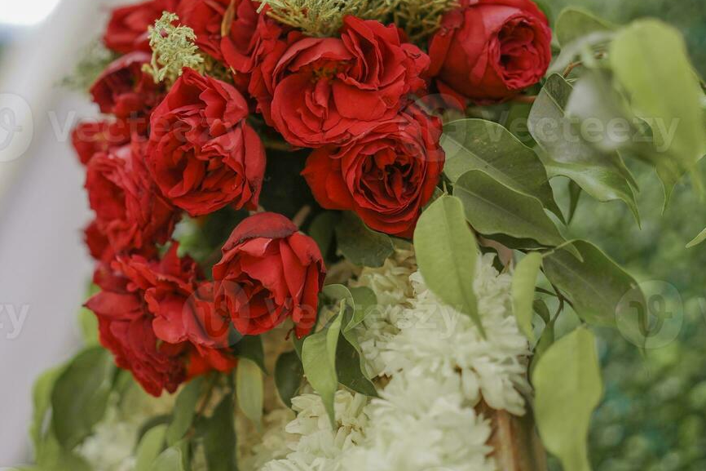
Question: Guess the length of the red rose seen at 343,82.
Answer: 6.7 centimetres

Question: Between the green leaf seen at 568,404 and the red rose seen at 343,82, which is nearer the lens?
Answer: the green leaf

